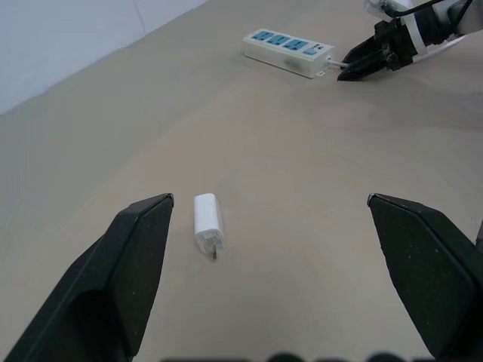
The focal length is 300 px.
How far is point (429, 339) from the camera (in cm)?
7.0
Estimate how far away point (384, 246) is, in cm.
9.3
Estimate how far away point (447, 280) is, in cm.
6.4
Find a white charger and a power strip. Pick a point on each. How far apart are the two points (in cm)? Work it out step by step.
White charger: pixel (208, 222), depth ≈ 26.8 cm
Power strip: pixel (304, 56), depth ≈ 46.0 cm
Offset in the image plane ≈ 26.3 cm
Depth offset = 46.0 - 26.8 = 19.2 cm
Total distance = √(offset in the image plane² + depth offset²) = √(26.3² + 19.2²) = 32.6 cm
